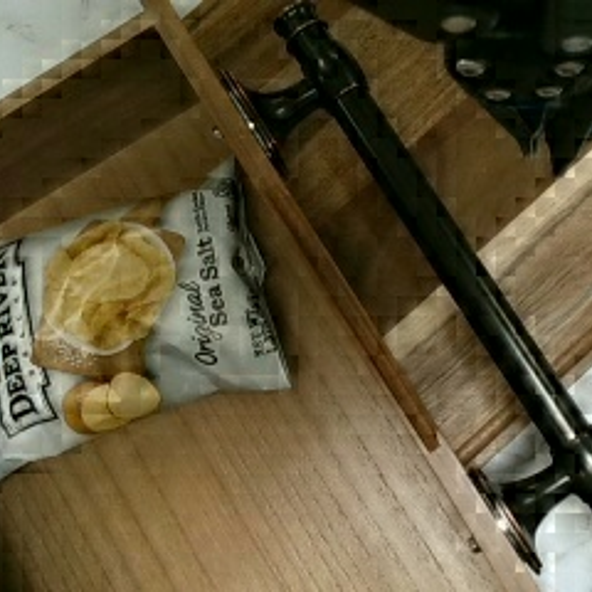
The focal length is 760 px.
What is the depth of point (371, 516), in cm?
39.8
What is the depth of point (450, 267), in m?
0.36
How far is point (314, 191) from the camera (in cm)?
44.1
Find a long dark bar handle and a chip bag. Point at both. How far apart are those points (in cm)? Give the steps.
Long dark bar handle: pixel (585, 455), depth ≈ 34.7 cm
Chip bag: pixel (104, 321), depth ≈ 37.7 cm
Offset in the image plane ≈ 23.8 cm
Depth offset = 37.7 − 34.7 = 3.0 cm
Total distance = √(offset in the image plane² + depth offset²) = √(23.8² + 3.0²) = 24.0 cm
